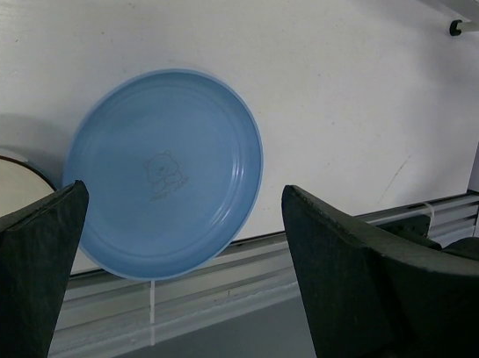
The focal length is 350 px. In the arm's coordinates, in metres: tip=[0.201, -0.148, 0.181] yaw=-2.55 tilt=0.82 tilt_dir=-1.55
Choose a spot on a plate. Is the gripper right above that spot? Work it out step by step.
Plate: pixel (165, 153)
Going straight down, the gripper lands at: (94, 134)
Offset right in the picture ≈ 0.068 m
Offset up in the picture ≈ -0.025 m
Picture right, in the arm's axes = (cos(yaw), sin(yaw)) = (cos(-2.55), sin(-2.55)) = (-0.830, -0.558)
Picture up, in the arm's axes = (-sin(yaw), cos(yaw)) = (0.558, -0.830)
Move = offset right · picture right + offset up · picture up = 0.068 · (-0.830, -0.558) + (-0.025) · (0.558, -0.830) = (-0.070, -0.017) m
Target = tip + move = (0.201, -0.148) + (-0.070, -0.017) = (0.131, -0.165) m
Length of the move = √((-0.070)² + (-0.017)²) = 0.072 m
Lined up (within 0.02 m)? 0.072 ≥ 0.02, so no
